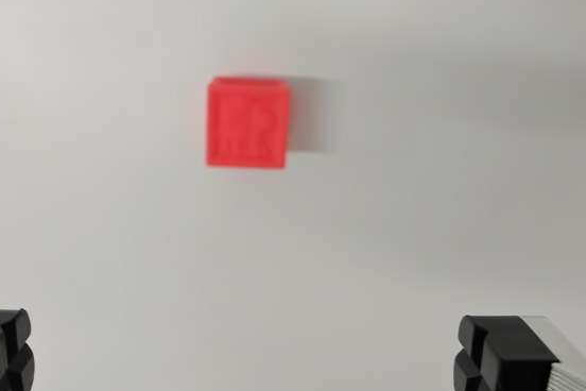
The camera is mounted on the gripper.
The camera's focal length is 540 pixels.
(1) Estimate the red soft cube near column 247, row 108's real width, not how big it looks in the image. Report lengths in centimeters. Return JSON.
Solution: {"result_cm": 5.2}
